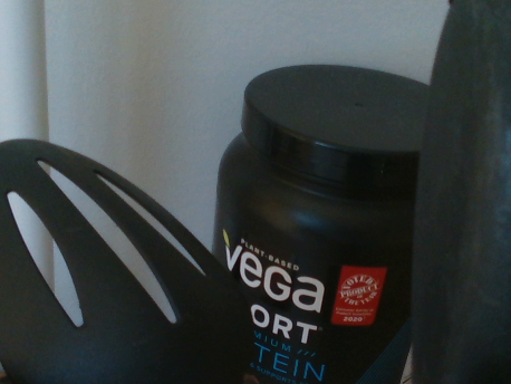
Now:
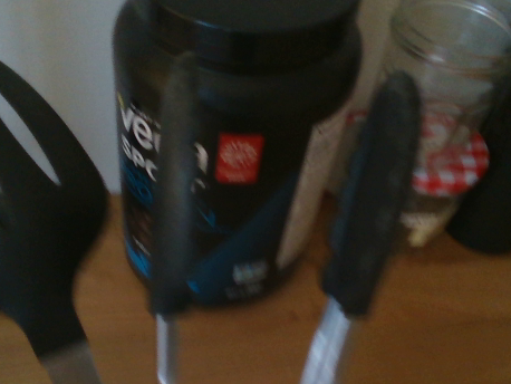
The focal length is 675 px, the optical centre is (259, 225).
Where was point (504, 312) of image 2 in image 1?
out of view
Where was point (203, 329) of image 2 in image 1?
out of view
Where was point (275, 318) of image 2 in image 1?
out of view
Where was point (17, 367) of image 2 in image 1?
out of view
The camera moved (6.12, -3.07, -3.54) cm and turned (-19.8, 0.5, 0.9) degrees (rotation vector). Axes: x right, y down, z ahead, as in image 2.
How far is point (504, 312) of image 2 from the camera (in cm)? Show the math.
Match in image 1: out of view, so can't triangulate
Estimated depth ≈ 53.7 cm
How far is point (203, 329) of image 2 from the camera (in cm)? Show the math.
Match in image 1: out of view, so can't triangulate
Estimated depth ≈ 49.5 cm
